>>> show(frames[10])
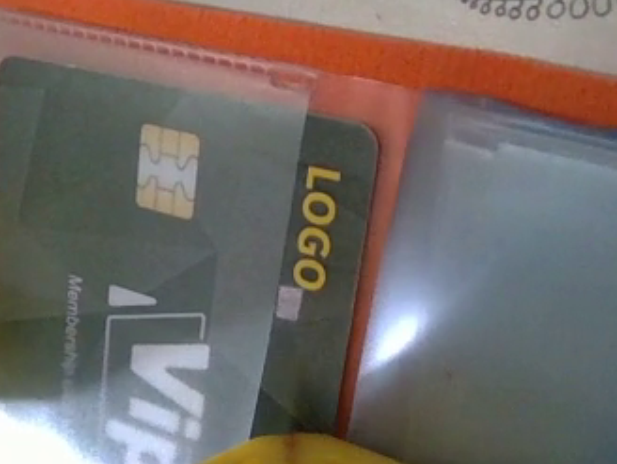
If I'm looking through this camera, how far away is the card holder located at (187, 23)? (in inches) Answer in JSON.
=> {"value_in": 3.6}
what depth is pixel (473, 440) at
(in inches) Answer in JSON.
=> {"value_in": 3.1}
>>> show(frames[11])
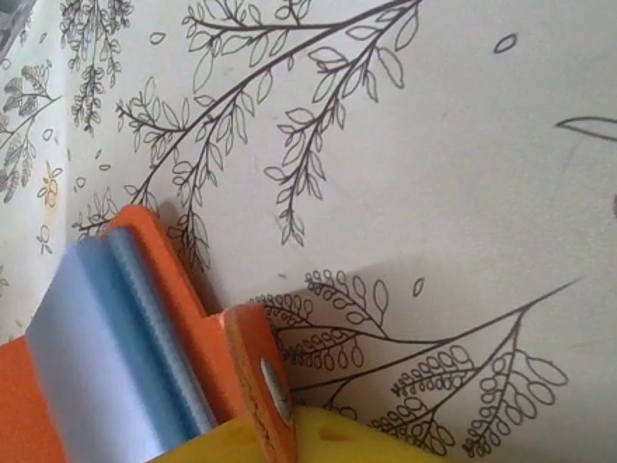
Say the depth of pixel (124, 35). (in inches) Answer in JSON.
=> {"value_in": 4.9}
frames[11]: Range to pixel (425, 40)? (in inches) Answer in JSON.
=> {"value_in": 3.0}
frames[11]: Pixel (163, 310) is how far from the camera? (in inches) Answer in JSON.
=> {"value_in": 4.2}
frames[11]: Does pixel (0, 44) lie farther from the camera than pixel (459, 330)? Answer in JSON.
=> {"value": true}
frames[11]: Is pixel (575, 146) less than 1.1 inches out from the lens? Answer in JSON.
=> {"value": false}
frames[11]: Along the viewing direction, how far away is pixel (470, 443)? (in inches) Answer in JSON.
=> {"value_in": 3.0}
